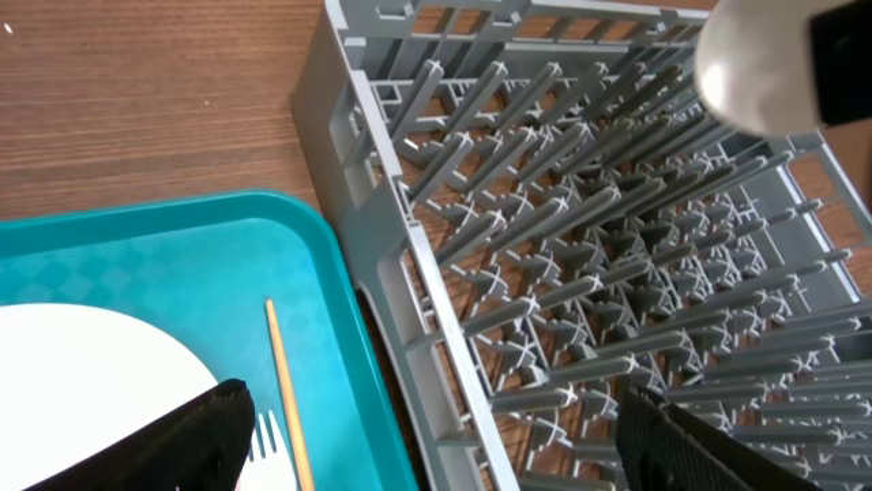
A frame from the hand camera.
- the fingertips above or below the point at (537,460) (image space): above
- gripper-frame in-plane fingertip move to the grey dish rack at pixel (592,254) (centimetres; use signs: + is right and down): [12.6, 9.2]
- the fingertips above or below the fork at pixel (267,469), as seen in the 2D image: above
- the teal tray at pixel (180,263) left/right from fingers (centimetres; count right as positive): -15.3
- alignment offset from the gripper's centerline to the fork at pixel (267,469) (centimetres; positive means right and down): [-9.1, 14.0]
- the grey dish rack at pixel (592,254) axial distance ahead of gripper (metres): 0.250
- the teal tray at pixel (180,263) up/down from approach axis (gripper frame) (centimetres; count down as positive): 5.2
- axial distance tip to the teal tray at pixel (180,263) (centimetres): 16.0
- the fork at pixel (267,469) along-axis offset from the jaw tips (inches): 3.5
